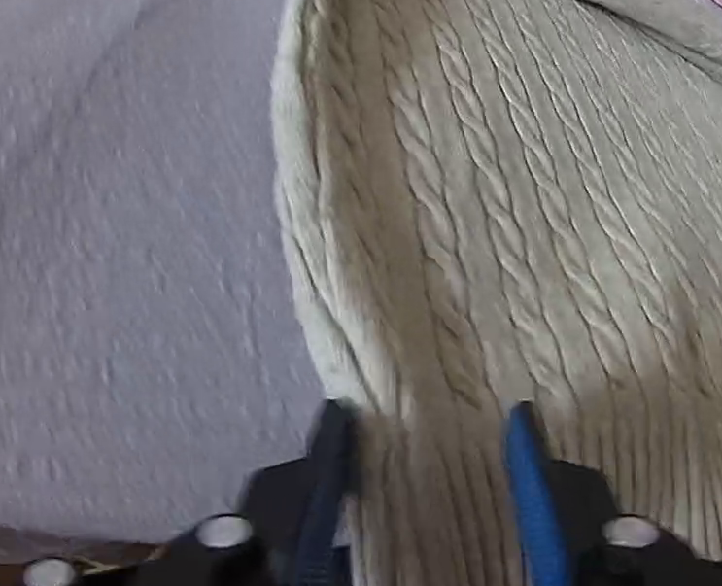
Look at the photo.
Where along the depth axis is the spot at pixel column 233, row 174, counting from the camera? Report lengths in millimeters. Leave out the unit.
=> 153
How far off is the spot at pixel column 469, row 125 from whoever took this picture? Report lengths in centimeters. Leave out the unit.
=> 17.9
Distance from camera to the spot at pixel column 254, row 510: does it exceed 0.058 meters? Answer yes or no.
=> Yes
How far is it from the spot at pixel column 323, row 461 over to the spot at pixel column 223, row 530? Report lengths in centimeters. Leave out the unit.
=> 2.3
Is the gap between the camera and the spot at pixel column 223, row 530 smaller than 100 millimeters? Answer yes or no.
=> Yes
